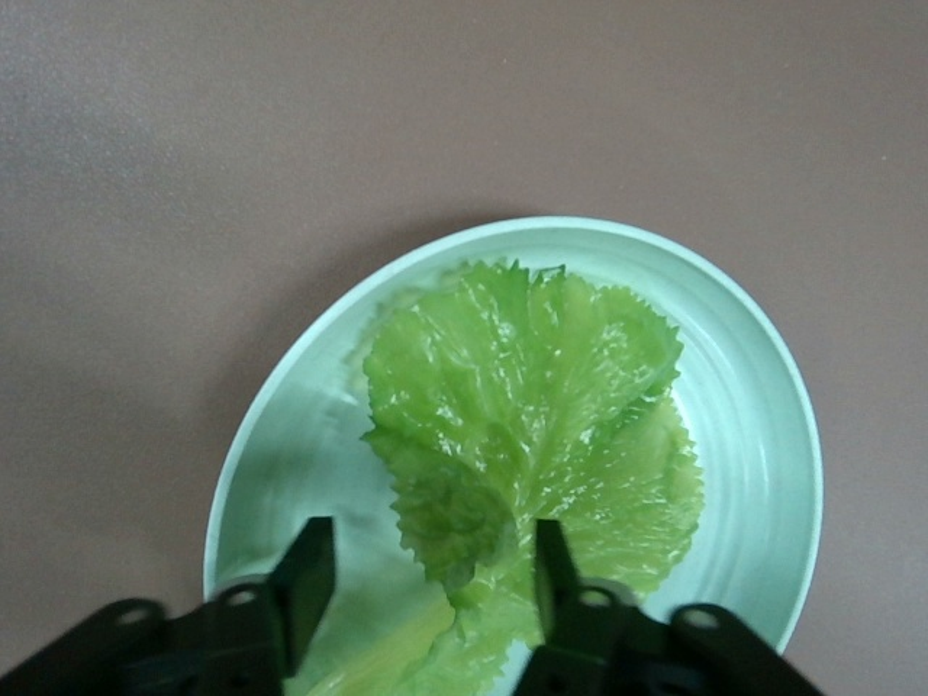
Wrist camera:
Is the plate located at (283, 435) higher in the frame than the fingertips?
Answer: yes
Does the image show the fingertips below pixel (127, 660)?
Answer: no
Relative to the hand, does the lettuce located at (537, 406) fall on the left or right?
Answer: right
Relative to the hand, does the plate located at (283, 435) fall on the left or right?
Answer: left
